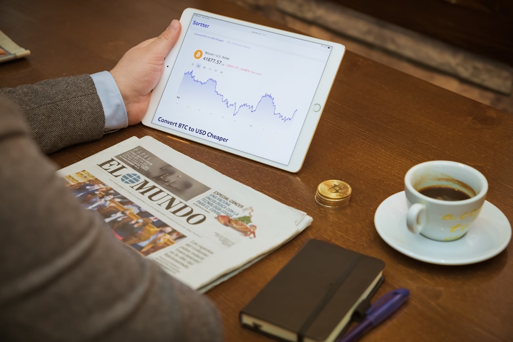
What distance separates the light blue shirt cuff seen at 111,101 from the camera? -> I'd estimate 45.4 in.
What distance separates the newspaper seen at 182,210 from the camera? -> I'd estimate 39.2 in.
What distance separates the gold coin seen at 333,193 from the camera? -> I'd estimate 40.3 in.
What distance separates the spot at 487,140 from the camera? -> I'd estimate 44.7 in.
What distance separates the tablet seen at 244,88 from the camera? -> I'd estimate 44.3 in.
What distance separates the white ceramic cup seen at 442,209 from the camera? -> I'd estimate 35.9 in.
